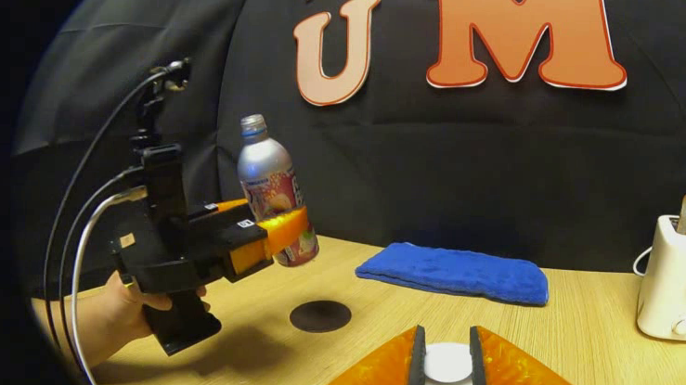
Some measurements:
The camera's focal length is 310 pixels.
Measured from the camera, the spot at pixel (639, 51) is 10 inches away.
The spot at pixel (672, 261) lies at a distance from the teacup lid @ (447, 365) of about 13 inches.
Of the teacup lid @ (447, 365) and the spot at pixel (334, 365), the one sitting further away is the spot at pixel (334, 365).
In camera coordinates, the spot at pixel (407, 22) has a depth of 22 inches.
Checking the spot at pixel (672, 261) against the spot at pixel (230, 62), the farther from the camera turns out to be the spot at pixel (230, 62).
The Euclidean distance from the spot at pixel (511, 34) to the spot at pixel (639, 51) measures 9 inches.
From the viewpoint of this photo, the spot at pixel (614, 110) is 12 inches away.
The picture puts the spot at pixel (511, 34) at a depth of 16 inches.
